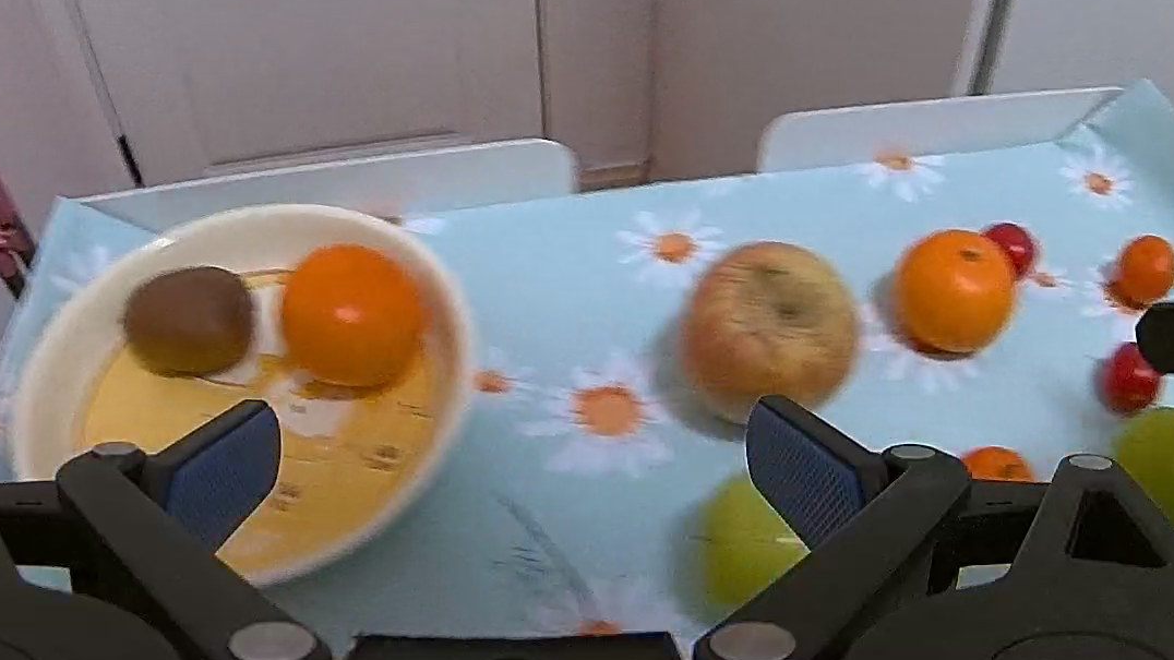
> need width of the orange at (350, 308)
I'd put it at 5.7 centimetres.
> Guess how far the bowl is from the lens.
31.0 centimetres, roughly.
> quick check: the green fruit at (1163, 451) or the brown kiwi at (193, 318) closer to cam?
The green fruit.
